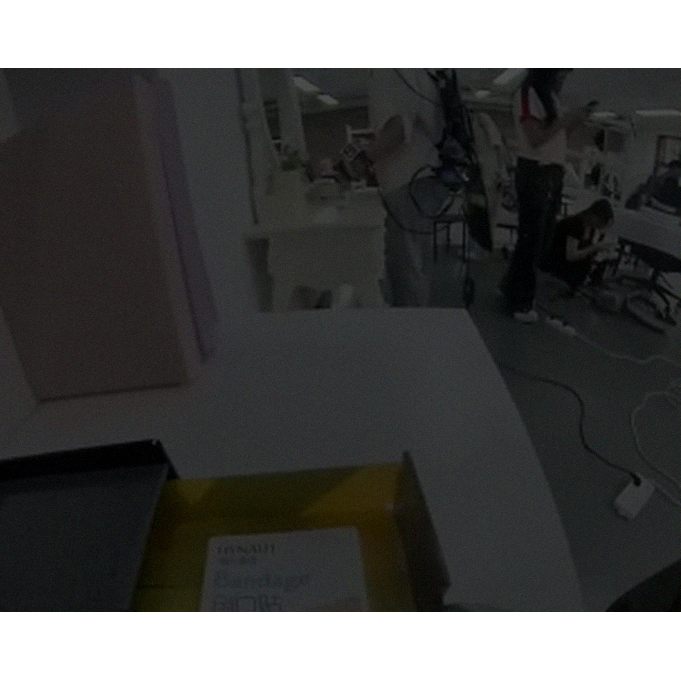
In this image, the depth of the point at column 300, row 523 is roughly 18.6 centimeters.
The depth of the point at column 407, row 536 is 16.6 centimeters.
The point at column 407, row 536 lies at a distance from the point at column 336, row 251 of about 111.1 centimeters.
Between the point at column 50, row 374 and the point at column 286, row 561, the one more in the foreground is the point at column 286, row 561.
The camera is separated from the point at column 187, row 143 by 80.6 centimeters.
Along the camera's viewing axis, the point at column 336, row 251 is 119.8 centimeters out.
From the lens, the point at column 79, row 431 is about 28.9 centimeters away.
